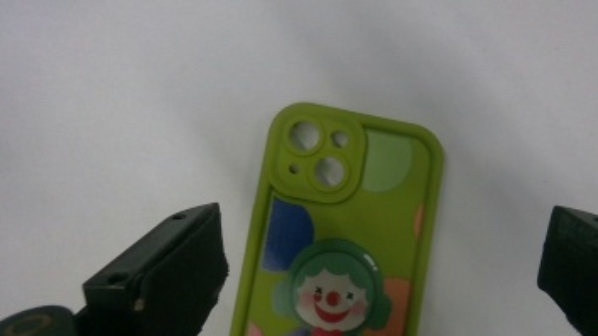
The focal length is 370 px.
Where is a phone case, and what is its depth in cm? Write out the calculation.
Location: (325, 319)
Edges: (248, 251), (424, 280)
Span in the image = sqrt((424 - 248)**2 + (280 - 251)**2) = 178 px
Physical span ~ 7.4 cm
Depth = focal length * physical span / span in the image = 370 * 7.4 / 178 = 15.4 cm
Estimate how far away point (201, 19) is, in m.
0.164
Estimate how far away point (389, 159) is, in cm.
15.5
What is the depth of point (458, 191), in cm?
16.9
